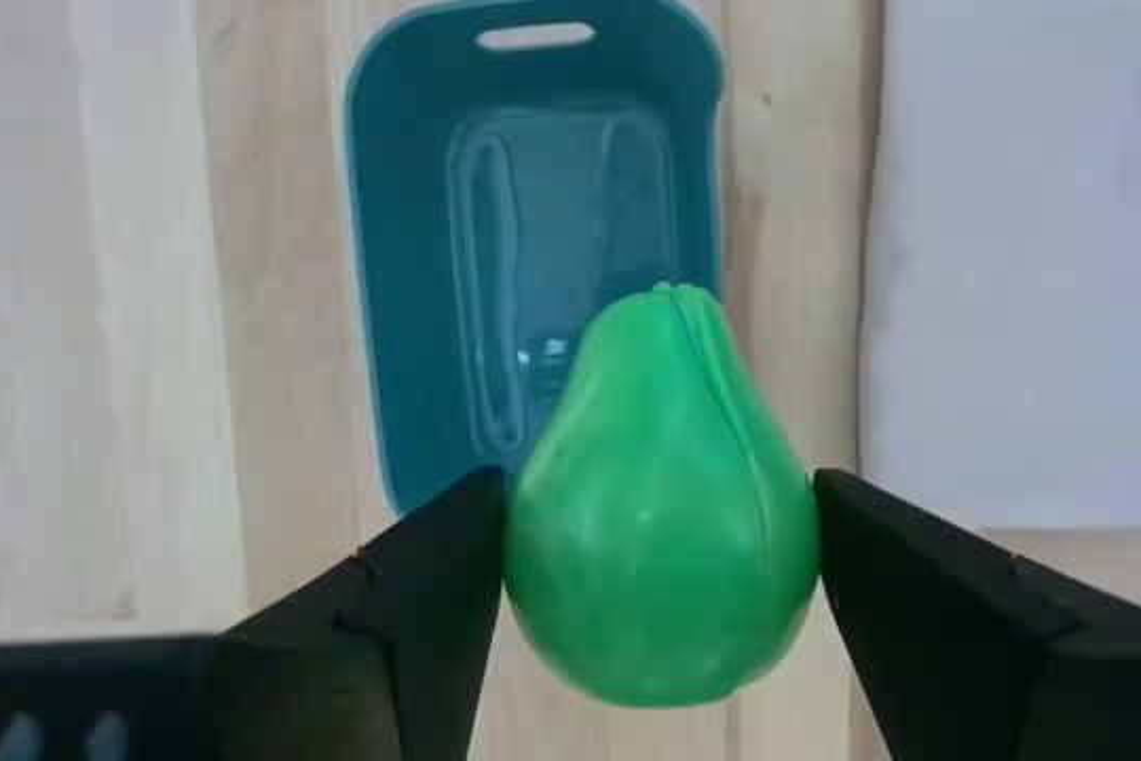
Robot gripper fingers open to 100 millimeters: is the green pear-shaped fruit @ [660, 552] too wide to fit between them? Return a boolean. false
Vertical direction only, in the image: which way is the green pear-shaped fruit @ [660, 552] from the small teal-blue rectangular plastic container @ [533, 146], up or down? down
Look at the small teal-blue rectangular plastic container @ [533, 146]. Is the green pear-shaped fruit @ [660, 552] farther from the camera than that, or closer? closer
